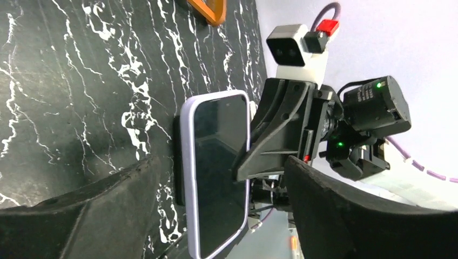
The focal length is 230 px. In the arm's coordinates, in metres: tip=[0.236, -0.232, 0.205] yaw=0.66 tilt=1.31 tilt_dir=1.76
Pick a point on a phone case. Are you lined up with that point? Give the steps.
Phone case: at (196, 100)
Where the gripper would land, going straight down: (68, 162)
Offset right in the image ≈ -0.001 m
Offset up in the image ≈ 0.043 m
Image right, in the arm's axes = (cos(yaw), sin(yaw)) = (cos(0.66), sin(0.66)) = (0.790, 0.613)
Image up, in the arm's axes = (-sin(yaw), cos(yaw)) = (-0.613, 0.790)
Move = offset right * image right + offset up * image up = -0.001 * (0.790, 0.613) + 0.043 * (-0.613, 0.790) = (-0.027, 0.033) m
Target = tip + move = (0.236, -0.232) + (-0.027, 0.033) = (0.209, -0.199) m
Distance to move = sqrt((-0.027)^2 + 0.033^2) = 0.043 m
Lined up (within 0.02 m)? 0.043 >= 0.02, so no
